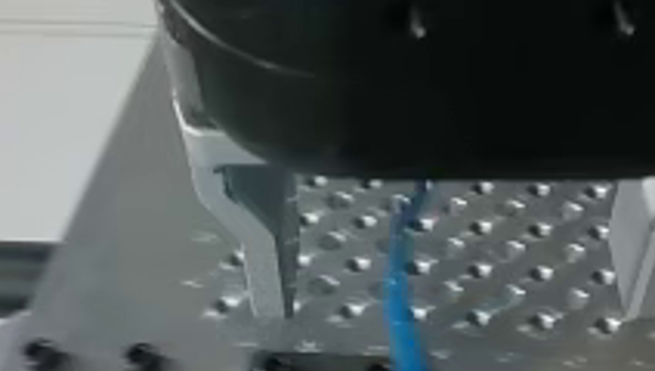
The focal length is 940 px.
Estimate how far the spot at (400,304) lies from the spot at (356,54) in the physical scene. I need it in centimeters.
20.9 cm.
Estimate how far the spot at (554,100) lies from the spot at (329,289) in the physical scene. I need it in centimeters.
21.8 cm.
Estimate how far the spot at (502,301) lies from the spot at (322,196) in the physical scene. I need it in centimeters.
7.6 cm.
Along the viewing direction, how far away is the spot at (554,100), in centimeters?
8.8 cm.
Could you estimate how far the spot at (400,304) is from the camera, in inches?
11.3 in.
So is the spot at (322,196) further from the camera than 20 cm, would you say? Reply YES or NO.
YES.
